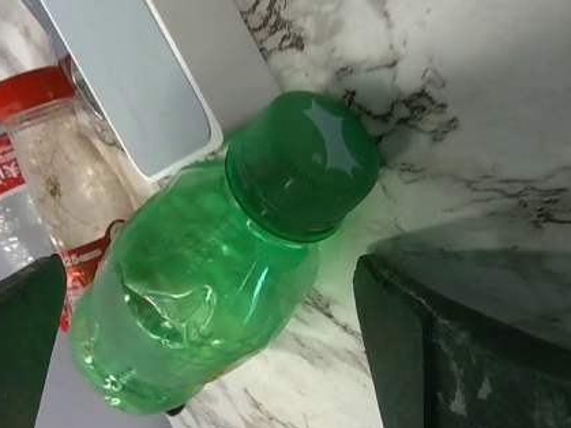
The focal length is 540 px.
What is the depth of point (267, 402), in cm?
27.2
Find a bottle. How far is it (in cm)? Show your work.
Position in the image: (202, 278)
Opposite edges: (165, 188), (287, 319)
Size in the image = √((287 − 165)² + (319 − 188)²) = 179 px
Real size ≈ 4.7 cm
Distance = focal length × real size ÷ size in the image = 540 × 4.7 ÷ 179 = 14.2 cm
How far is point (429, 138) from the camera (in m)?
0.112
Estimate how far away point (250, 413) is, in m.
0.305
